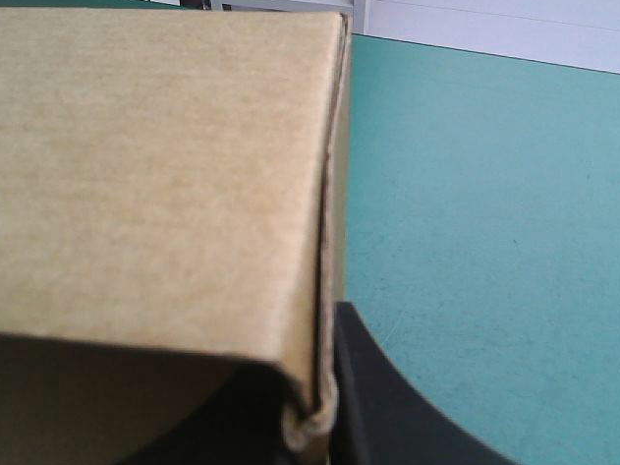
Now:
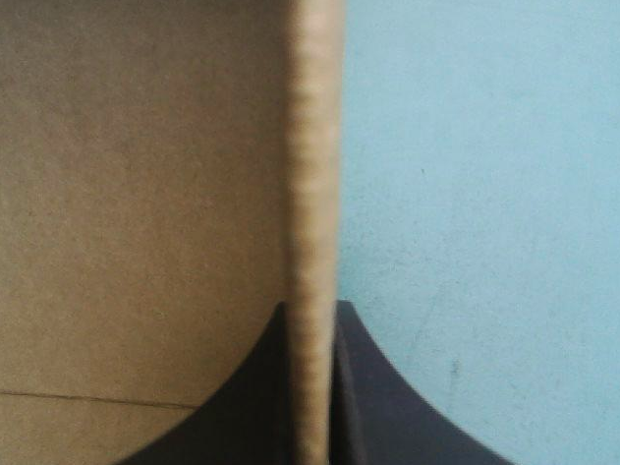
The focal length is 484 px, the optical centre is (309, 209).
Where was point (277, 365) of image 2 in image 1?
on the gripper
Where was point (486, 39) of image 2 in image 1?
[574, 128]
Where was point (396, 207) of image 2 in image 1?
[483, 277]
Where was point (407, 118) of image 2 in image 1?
[491, 188]
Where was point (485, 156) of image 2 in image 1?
[590, 234]
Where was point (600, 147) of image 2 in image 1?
out of view
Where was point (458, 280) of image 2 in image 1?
[574, 374]
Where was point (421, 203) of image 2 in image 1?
[515, 275]
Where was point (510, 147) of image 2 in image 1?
[619, 228]
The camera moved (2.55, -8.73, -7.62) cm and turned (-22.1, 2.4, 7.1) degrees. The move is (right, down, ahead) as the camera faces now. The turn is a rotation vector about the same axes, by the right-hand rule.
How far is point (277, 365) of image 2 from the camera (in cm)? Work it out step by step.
Match in image 1: it moves with the camera, so can't triangulate
Depth by eye ≈ 8.8 cm
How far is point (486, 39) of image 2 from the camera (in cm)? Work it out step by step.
Match in image 1: (574, 128)
Lens distortion: small
Corrected for the turn = (574, 128) rotated by (22.1, -2.4, -7.1) degrees = (564, -122)
Disparity in y = -122 − 39 = -161 px
Pixels from centre = -122 − 209 = -331 px
Depth = (focal length × move down − pixels from centre × move ahead) / disparity = (484 × (-8.73) − (-331) × (-7.62)) / (-161) = (-4225.32 − 2522.22) / (-161) = -6747.54 / (-161) = 41.9 cm
